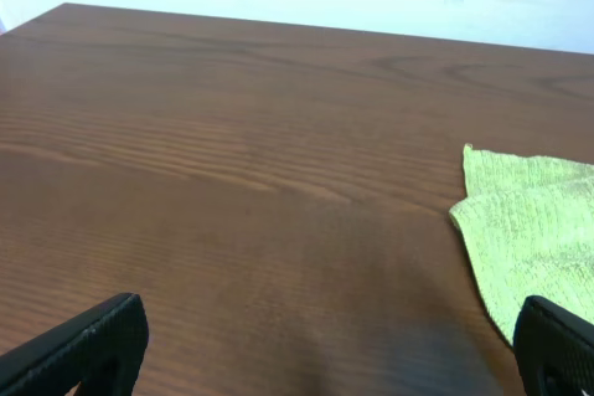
Sideways distance, fingertips to the cloth @ (590, 236)?
Answer:
19.5 centimetres right.
Project the fingertip-to-cloth @ (590, 236) vector onto the approach axis: how long is it?
Answer:
17.6 centimetres.
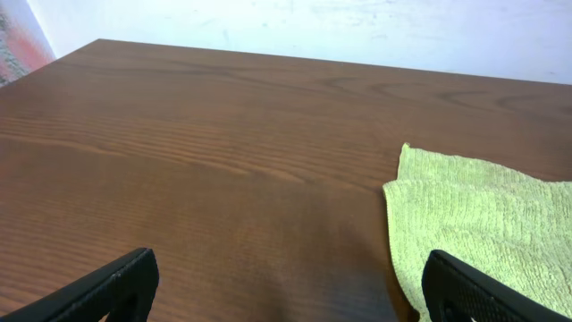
Sideways distance, fingertips to the cloth @ (471, 209)?
Answer:
18.7 centimetres right.
Project the fingertip-to-cloth @ (471, 209) vector onto the approach axis: how long is it?
Answer:
17.3 centimetres.
